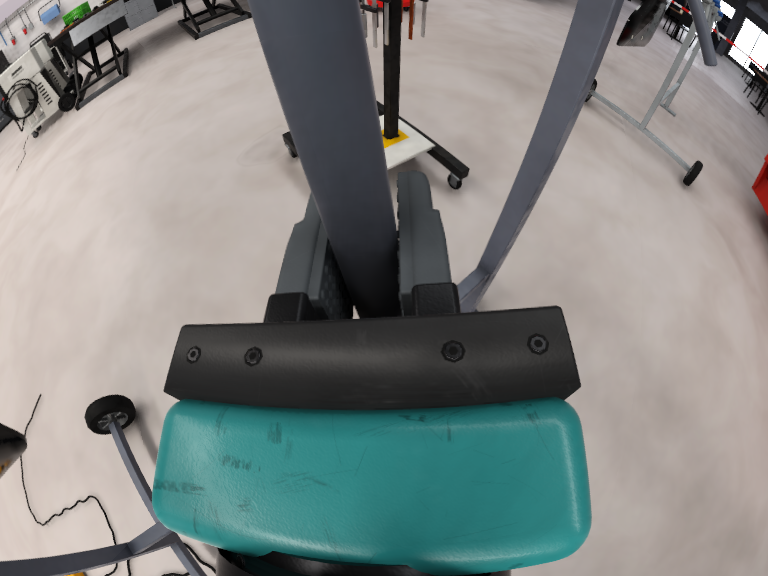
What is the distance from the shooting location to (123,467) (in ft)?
2.318

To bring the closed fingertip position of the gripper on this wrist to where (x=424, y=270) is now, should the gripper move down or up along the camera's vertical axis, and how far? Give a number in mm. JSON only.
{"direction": "down", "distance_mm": 25}

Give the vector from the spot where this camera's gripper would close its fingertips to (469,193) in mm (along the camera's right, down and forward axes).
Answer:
(323, -324, 1039)

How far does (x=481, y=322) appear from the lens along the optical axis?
2.60 inches

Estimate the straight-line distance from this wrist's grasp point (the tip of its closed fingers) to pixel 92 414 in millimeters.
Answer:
1029

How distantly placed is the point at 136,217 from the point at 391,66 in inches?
48.32

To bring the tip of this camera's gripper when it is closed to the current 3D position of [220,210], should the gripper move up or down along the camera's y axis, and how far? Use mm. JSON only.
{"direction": "up", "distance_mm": 272}

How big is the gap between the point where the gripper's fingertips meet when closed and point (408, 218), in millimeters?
34

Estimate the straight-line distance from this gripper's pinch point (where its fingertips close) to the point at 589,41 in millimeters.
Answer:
343

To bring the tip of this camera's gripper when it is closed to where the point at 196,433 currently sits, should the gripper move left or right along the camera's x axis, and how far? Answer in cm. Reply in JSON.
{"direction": "left", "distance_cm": 3.7}

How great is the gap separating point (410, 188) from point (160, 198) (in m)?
1.536

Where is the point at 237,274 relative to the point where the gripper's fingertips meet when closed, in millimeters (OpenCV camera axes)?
(-483, -15, 889)

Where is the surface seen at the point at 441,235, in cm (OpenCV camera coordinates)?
(1.6, -1.5, 9.0)

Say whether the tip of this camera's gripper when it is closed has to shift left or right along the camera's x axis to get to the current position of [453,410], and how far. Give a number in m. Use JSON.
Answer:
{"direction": "right", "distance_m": 0.016}

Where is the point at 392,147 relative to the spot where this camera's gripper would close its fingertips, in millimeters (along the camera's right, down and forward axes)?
(34, -476, 982)

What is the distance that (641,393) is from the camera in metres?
0.810

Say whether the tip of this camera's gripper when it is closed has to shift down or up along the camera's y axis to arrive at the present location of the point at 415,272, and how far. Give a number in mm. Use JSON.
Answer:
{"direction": "down", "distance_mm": 26}

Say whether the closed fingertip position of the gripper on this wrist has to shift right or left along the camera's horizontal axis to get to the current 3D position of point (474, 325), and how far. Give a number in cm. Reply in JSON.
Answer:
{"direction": "right", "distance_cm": 2.2}

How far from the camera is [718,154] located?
1.529 metres

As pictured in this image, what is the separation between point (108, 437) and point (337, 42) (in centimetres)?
127.3
